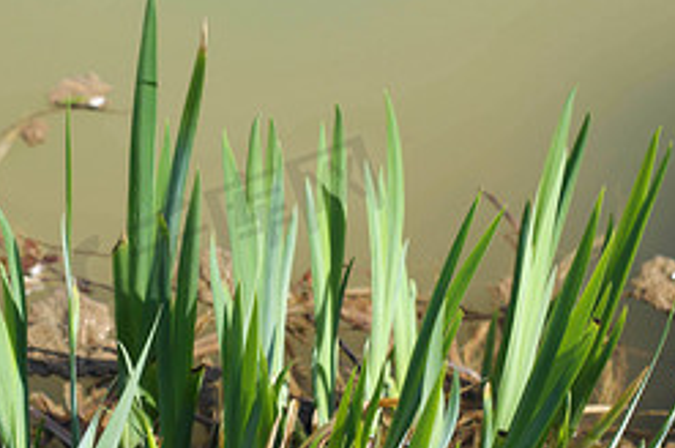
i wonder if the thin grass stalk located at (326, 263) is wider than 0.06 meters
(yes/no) No.
